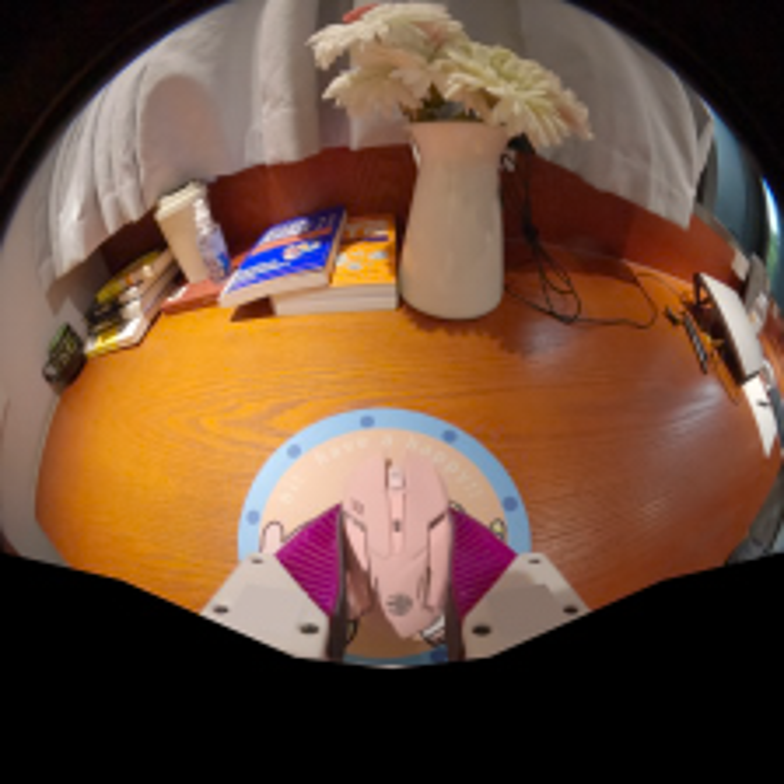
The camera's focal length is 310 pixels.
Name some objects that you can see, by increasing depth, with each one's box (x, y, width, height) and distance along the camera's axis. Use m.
- round blue mouse pad: [238, 410, 294, 255]; 0.226 m
- white vase: [399, 122, 109, 196]; 0.275 m
- white paper cup: [154, 182, 56, 102]; 0.286 m
- orange book: [273, 214, 126, 101]; 0.332 m
- blue book: [217, 206, 129, 102]; 0.338 m
- black cable: [504, 136, 154, 193]; 0.395 m

